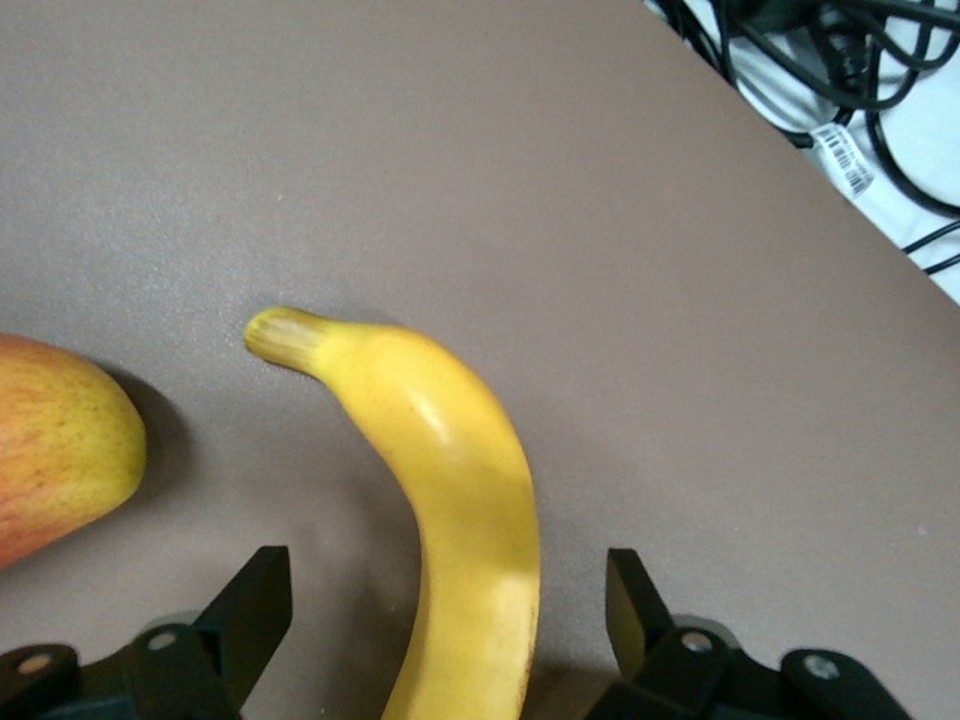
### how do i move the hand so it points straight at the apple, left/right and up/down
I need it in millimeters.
Left: 88 millimeters, then up: 50 millimeters

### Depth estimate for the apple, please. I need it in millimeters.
~137 millimeters

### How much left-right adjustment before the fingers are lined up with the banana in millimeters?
Left: 5 millimeters

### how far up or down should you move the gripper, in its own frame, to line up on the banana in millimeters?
Up: 47 millimeters

